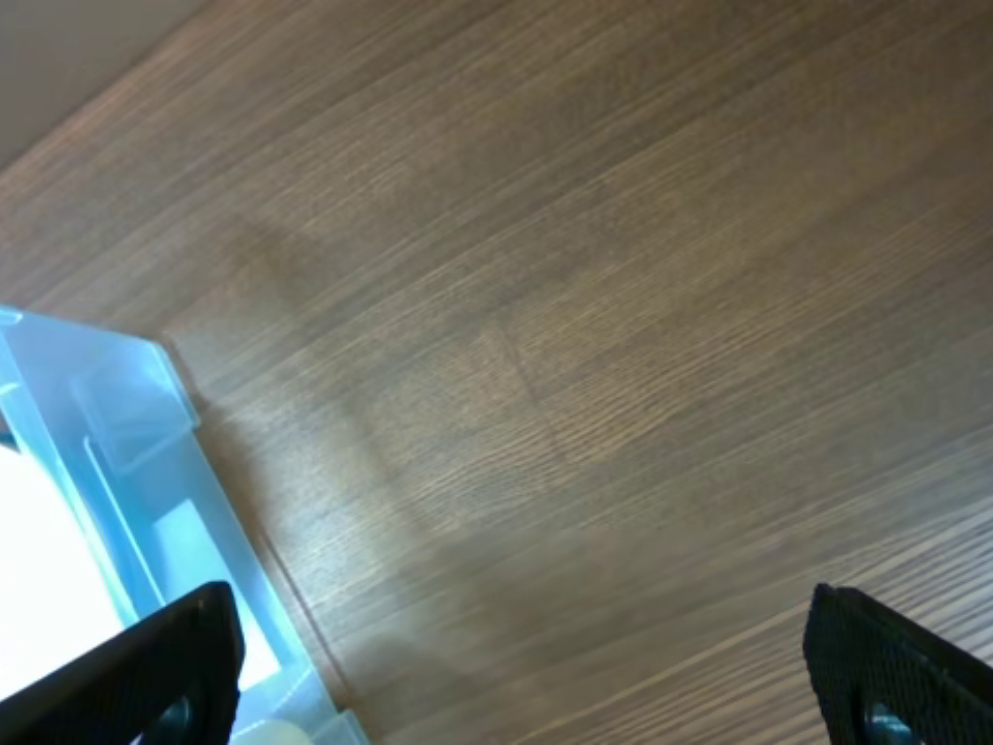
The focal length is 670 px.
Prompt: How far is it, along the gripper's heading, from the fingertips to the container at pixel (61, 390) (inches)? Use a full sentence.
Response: The along-axis distance from the fingertips to the container at pixel (61, 390) works out to 8.9 inches.

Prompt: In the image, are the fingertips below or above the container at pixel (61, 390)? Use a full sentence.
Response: The fingertips appear below the container at pixel (61, 390) in the image.

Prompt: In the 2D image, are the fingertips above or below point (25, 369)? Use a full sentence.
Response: The fingertips appear below point (25, 369) in the 2D image.

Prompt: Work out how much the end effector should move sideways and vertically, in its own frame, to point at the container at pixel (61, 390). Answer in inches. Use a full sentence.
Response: The gripper should go 9.5 inches to the left and 3.0 inches down.

